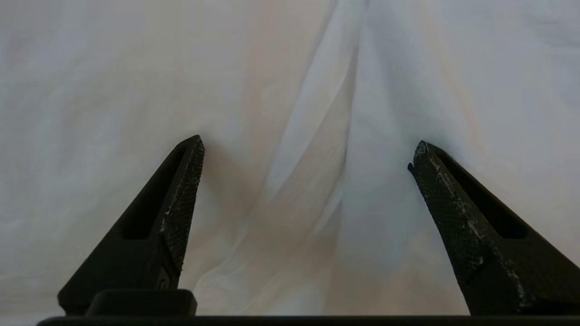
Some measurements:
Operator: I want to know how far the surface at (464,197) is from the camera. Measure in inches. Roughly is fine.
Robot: Roughly 4 inches from the viewpoint.
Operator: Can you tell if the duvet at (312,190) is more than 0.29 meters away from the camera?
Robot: no
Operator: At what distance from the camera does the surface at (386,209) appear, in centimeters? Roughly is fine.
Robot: Close to 13 centimeters.
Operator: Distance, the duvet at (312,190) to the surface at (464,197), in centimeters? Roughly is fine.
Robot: They're about 6 centimeters apart.
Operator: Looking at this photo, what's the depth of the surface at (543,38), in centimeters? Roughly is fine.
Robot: 11 centimeters or so.
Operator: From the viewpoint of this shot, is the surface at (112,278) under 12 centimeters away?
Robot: yes
